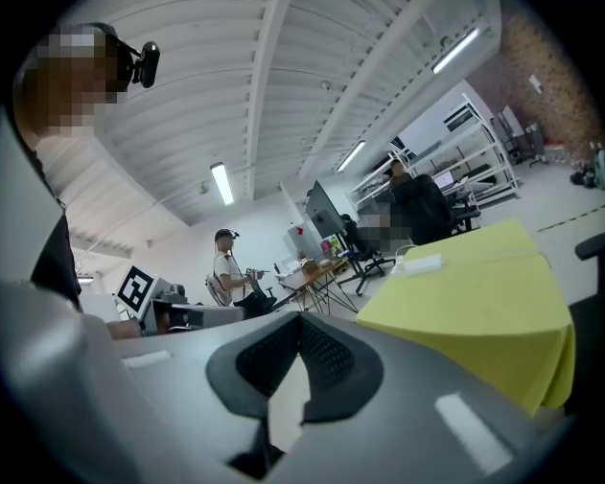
Q1. Please verify whether the lens is less than 2.2 meters from the point at x=324, y=277.
a) No b) Yes
A1. a

Q2. I want to know how far the point at x=409, y=288 is from the camera.
a) 1.87 meters b) 0.45 meters c) 0.91 meters d) 3.82 meters
A2. b

Q3. How far is the point at x=309, y=251 from me, looking through this camera?
a) 1.98 meters b) 3.15 meters c) 1.24 meters d) 0.78 meters
A3. b

